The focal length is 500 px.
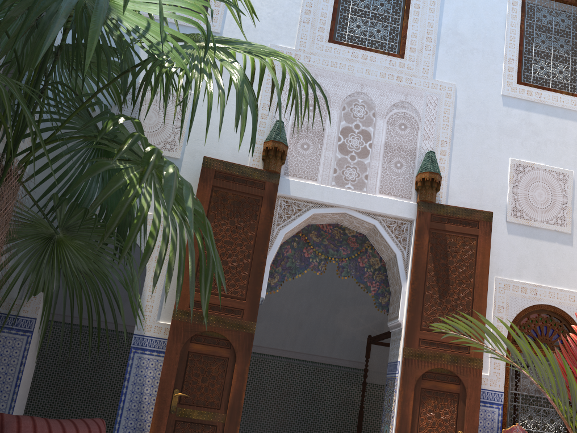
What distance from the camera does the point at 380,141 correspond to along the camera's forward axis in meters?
4.07

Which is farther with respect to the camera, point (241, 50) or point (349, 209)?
point (349, 209)

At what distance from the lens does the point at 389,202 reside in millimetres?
3897

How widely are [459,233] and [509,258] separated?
0.48 meters

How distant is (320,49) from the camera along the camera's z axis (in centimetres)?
428

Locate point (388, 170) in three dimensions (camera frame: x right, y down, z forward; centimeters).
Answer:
(79, -36, 400)

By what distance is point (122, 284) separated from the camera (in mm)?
3298

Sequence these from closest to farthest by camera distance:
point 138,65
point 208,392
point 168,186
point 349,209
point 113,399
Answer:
point 168,186, point 138,65, point 208,392, point 349,209, point 113,399

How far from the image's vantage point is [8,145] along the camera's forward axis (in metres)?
2.28

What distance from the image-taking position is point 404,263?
3.78 meters

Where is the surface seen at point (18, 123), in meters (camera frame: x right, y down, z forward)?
(-1.27, -0.43, 2.44)

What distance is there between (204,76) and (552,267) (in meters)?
3.07

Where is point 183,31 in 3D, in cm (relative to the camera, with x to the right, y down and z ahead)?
(-82, -143, 417)

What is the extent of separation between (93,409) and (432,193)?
4.54 m

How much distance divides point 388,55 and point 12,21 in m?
2.98

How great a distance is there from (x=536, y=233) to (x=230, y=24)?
9.71 ft

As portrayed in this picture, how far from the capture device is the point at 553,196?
13.5ft

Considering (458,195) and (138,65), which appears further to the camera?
(458,195)

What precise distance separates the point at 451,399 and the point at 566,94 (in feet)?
9.27

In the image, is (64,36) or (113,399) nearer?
(64,36)

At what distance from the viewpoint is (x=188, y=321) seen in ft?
10.9

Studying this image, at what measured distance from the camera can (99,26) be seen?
5.34 feet

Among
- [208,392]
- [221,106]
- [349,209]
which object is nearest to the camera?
[221,106]
